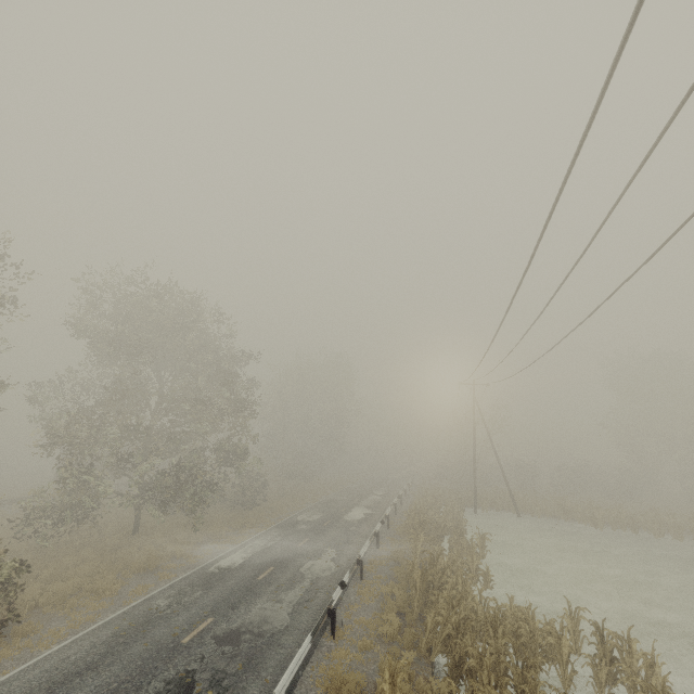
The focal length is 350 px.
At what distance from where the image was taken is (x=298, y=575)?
1599 cm

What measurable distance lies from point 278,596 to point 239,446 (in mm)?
11758

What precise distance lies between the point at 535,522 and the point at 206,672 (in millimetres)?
29408

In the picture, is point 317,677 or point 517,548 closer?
point 317,677

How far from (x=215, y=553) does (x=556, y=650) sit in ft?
55.0

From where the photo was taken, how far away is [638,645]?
12.4 metres

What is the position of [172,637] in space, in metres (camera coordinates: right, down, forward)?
(-5.47, 9.12, 10.91)

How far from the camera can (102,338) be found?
20531 mm

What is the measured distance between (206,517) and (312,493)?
50.1ft

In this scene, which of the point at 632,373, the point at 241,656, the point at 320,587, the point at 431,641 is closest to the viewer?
the point at 241,656

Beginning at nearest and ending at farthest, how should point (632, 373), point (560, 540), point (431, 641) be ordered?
point (431, 641)
point (560, 540)
point (632, 373)

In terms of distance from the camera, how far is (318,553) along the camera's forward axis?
62.3 ft

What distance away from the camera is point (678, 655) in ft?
38.9

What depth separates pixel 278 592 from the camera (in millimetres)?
14164

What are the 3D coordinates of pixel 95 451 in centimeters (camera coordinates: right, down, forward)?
(-1417, 591, 1959)

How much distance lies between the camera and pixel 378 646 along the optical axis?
10.4 metres

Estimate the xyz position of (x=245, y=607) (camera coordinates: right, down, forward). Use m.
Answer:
(-3.76, 9.66, 12.85)

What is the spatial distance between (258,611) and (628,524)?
2909 cm

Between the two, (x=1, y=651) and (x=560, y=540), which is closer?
(x=1, y=651)

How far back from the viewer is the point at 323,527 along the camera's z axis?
24406 millimetres
